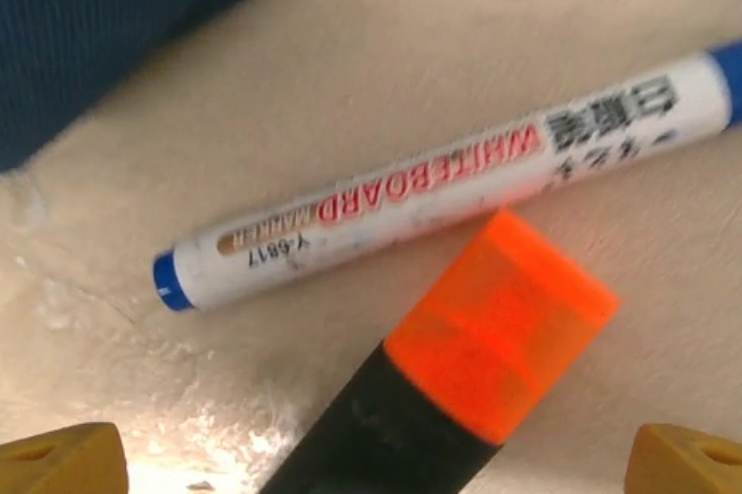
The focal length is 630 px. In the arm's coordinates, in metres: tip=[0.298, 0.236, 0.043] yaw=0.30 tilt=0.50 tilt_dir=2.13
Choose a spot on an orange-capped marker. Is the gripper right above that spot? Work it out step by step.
Orange-capped marker: at (445, 390)
Going straight down, the gripper lands at: (386, 431)
Offset right in the image: about 0.010 m
Offset up in the image: about 0.007 m
Image right, in the arm's axes = (cos(yaw), sin(yaw)) = (cos(0.30), sin(0.30)) = (0.955, 0.296)
Image up, in the arm's axes = (-sin(yaw), cos(yaw)) = (-0.296, 0.955)
Move = offset right * image right + offset up * image up = 0.010 * (0.955, 0.296) + 0.007 * (-0.296, 0.955) = (0.007, 0.010) m
Goal = tip + move = (0.298, 0.236) + (0.007, 0.010) = (0.305, 0.246) m
Distance to move = sqrt(0.007^2 + 0.010^2) = 0.012 m
Lined up (within 0.02 m)? 0.012 < 0.02, so yes
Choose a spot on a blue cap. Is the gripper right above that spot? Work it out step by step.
Blue cap: at (168, 286)
Going straight down, the gripper lands at: (386, 431)
Offset right in the image: about -0.041 m
Offset up in the image: about 0.023 m
Image right, in the arm's axes = (cos(yaw), sin(yaw)) = (cos(0.30), sin(0.30)) = (0.955, 0.296)
Image up, in the arm's axes = (-sin(yaw), cos(yaw)) = (-0.296, 0.955)
Move = offset right * image right + offset up * image up = -0.041 * (0.955, 0.296) + 0.023 * (-0.296, 0.955) = (-0.046, 0.010) m
Goal = tip + move = (0.298, 0.236) + (-0.046, 0.010) = (0.252, 0.246) m
Distance to move = sqrt((-0.046)^2 + 0.010^2) = 0.047 m
Lined up (within 0.02 m)? 0.047 >= 0.02, so no
